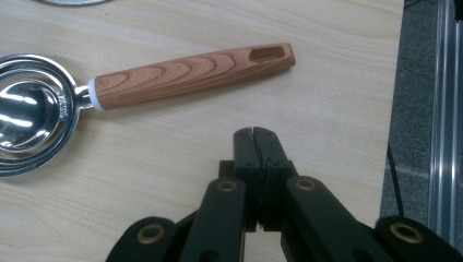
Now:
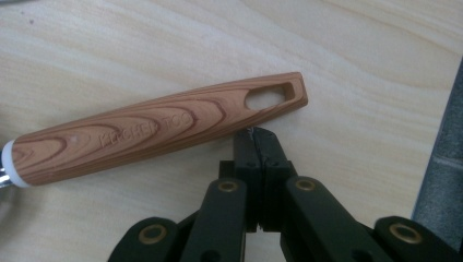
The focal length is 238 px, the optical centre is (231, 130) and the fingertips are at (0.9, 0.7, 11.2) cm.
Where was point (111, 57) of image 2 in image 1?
[155, 30]
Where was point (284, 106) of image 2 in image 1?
[277, 61]
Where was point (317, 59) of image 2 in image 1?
[297, 24]
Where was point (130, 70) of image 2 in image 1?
[169, 38]
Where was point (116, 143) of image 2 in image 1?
[162, 77]
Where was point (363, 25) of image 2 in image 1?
[326, 0]
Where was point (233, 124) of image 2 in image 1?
[241, 71]
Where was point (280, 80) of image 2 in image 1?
[274, 45]
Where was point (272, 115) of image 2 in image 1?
[269, 67]
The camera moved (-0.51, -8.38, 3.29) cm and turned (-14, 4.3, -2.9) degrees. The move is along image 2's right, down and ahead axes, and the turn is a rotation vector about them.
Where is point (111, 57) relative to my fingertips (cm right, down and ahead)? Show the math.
In image 1: (155, 30)
Lens distortion: small
Without the rotation = (155, 30) rotated by (14, -4.3, 2.9) degrees = (129, -58)
Shift in y = -58 - 57 = -115 px
Pixels from centre = -58 - 130 = -188 px
Depth = (focal length · move down - pixels from centre · move ahead) / shift = (238 · (-8.38) - (-188) · 3.29) / (-115) = (-1994.44 - (-618.52)) / (-115) = -1375.92 / (-115) = 12.0 cm
Right of the camera = (x - centre x) · depth / focal length = (111 - 231) · 12.0 / 238 = -6.1 cm
Down from the camera = (y - centre y) · depth / focal length = (57 - 130) · 12.0 / 238 = -3.7 cm
Offset = (right, down, depth) - fingertips = (-6.1, -3.7, 12.0) - (0.9, 0.7, 11.2) = (-7.0, -4.4, 0.8) cm
Between the fingers? no
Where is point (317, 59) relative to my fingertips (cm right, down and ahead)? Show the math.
In image 1: (297, 24)
Lens distortion: small
Without the rotation = (297, 24) rotated by (14, -4.3, 2.9) degrees = (294, -49)
Shift in y = -49 - 59 = -108 px
Pixels from centre = -49 - 130 = -179 px
Depth = (focal length · move down - pixels from centre · move ahead) / shift = (238 · (-8.38) - (-179) · 3.29) / (-108) = (-1994.44 - (-588.91)) / (-108) = -1405.53 / (-108) = 13.0 cm
Right of the camera = (x - centre x) · depth / focal length = (317 - 231) · 13.0 / 238 = 4.7 cm
Down from the camera = (y - centre y) · depth / focal length = (59 - 130) · 13.0 / 238 = -3.9 cm
Offset = (right, down, depth) - fingertips = (4.7, -3.9, 13.0) - (0.9, 0.7, 11.2) = (3.8, -4.6, 1.8) cm
Between the fingers? no
